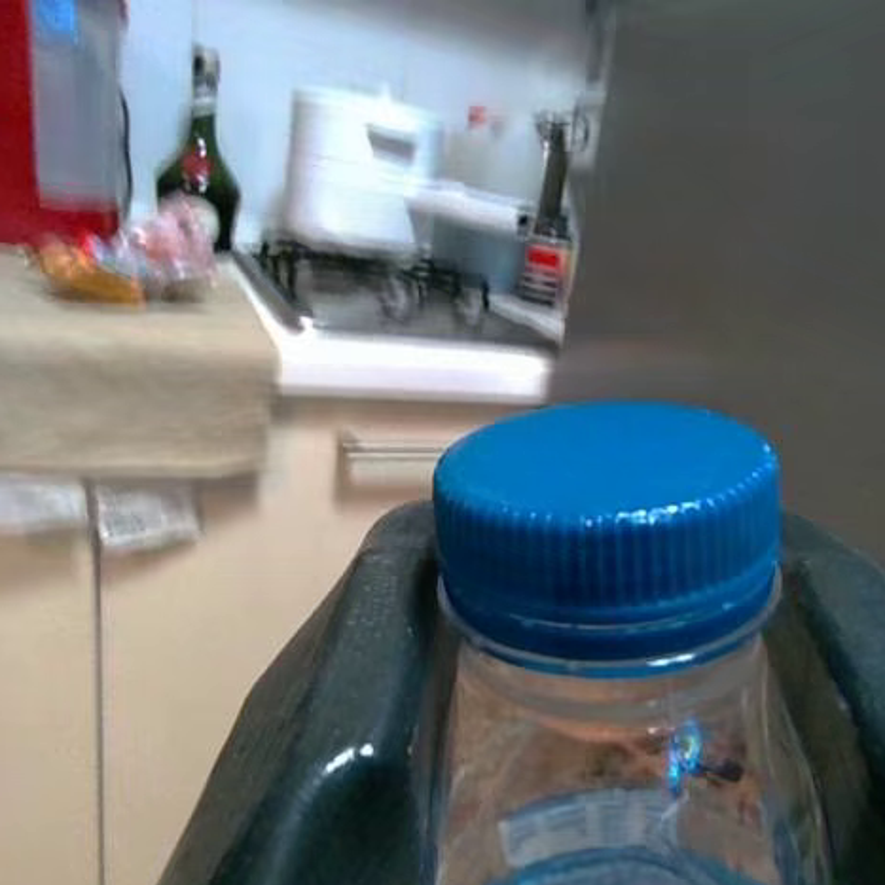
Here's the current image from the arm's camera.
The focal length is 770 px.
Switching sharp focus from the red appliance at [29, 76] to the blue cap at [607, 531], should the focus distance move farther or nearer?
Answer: nearer
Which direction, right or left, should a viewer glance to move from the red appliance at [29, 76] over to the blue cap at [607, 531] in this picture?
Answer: right
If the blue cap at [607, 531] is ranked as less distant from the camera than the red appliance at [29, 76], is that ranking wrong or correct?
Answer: correct
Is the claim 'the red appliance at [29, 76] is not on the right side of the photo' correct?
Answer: yes
